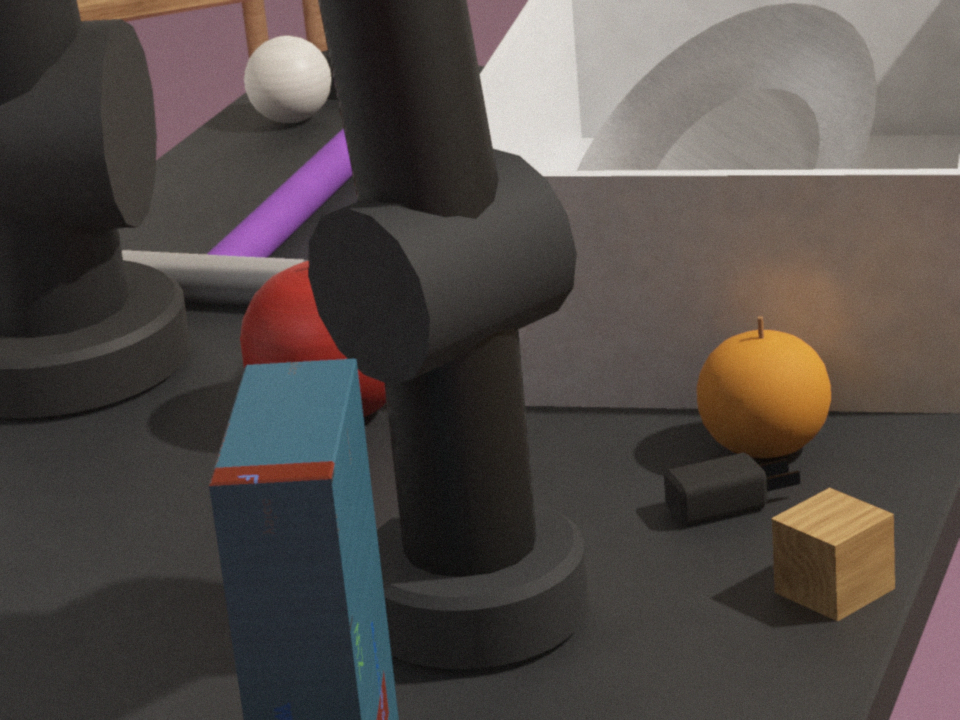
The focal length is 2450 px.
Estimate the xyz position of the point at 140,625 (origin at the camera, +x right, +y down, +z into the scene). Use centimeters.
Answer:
(-14.4, 11.2, 104.0)

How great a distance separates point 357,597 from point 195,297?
1.772 feet

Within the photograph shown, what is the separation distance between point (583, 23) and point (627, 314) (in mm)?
384

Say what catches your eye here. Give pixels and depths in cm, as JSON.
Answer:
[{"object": "charger", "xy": [724, 487], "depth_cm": 107.2}, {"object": "ball", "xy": [287, 79], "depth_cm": 158.6}]

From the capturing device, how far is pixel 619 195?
1144 mm

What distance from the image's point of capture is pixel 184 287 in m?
1.342

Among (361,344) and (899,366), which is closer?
(361,344)

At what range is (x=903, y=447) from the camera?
44.39 inches

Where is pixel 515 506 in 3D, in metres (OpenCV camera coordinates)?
(0.014, 0.059, 0.980)

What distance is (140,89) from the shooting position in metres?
1.253

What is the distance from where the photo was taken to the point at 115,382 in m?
1.234

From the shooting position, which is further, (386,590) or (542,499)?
(542,499)

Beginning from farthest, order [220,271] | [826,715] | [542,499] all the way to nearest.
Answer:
[220,271], [542,499], [826,715]

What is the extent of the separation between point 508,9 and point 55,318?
2.870 m

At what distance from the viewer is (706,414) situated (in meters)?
1.116

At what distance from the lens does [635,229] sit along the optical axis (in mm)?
1149

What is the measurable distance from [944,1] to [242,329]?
0.511 meters

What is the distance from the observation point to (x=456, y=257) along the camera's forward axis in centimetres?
91.6
